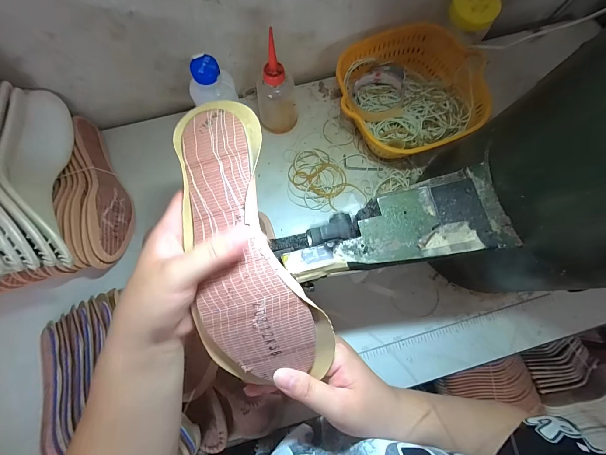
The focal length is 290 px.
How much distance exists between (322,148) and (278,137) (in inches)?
3.10

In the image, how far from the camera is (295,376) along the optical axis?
0.240 meters

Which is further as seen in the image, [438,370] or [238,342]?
[438,370]

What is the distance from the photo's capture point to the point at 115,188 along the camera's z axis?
435mm

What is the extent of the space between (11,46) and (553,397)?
1294 mm

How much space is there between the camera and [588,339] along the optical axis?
100.8 cm

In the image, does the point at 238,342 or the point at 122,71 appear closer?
the point at 238,342

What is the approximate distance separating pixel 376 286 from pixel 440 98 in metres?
0.308

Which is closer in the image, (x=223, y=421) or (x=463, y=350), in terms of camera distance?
(x=223, y=421)

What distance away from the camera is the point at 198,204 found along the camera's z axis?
0.233 meters

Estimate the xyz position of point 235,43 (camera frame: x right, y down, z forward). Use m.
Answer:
(-0.099, -0.267, 0.419)

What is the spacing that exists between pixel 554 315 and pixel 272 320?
0.459 meters

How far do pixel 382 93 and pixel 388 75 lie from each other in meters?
0.027

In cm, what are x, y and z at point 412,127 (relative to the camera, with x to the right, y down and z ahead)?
(16.4, -14.9, 43.0)

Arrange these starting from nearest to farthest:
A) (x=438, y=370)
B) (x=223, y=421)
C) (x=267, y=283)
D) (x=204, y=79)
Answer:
(x=267, y=283)
(x=204, y=79)
(x=223, y=421)
(x=438, y=370)

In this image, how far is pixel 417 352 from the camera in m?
0.424

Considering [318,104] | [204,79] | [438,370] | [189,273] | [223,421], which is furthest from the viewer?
[318,104]

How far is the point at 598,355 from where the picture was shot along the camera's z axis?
3.277 ft

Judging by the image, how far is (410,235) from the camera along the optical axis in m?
0.276

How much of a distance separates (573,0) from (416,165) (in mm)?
424

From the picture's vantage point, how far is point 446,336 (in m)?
0.432

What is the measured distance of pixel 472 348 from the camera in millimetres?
429

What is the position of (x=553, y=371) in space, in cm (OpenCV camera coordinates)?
(69.5, 40.0, 80.2)
